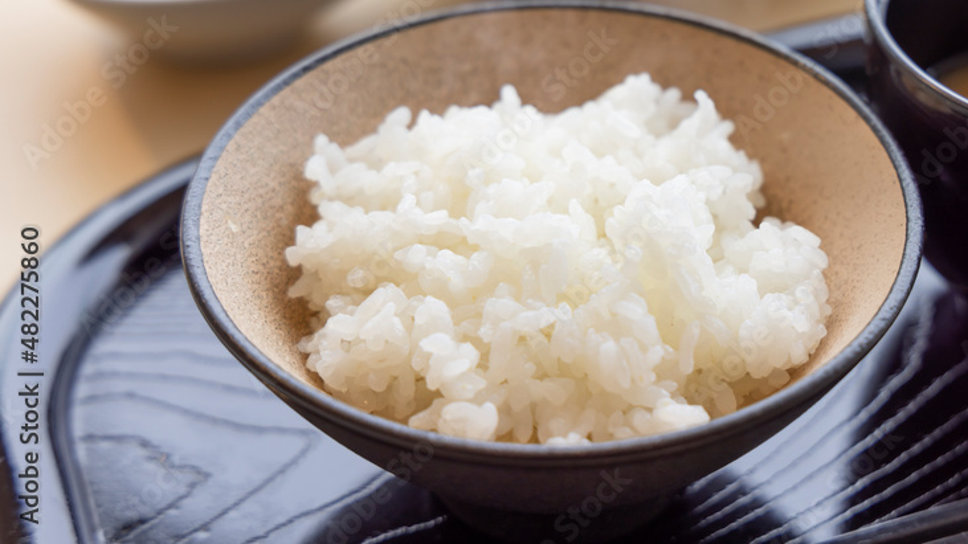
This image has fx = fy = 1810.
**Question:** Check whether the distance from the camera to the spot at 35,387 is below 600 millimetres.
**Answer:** yes

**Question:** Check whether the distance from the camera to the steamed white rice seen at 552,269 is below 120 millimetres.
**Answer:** no

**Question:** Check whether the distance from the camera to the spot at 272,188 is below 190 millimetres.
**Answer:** no

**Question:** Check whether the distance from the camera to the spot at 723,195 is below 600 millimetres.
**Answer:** yes

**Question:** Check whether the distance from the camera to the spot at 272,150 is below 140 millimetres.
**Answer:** no

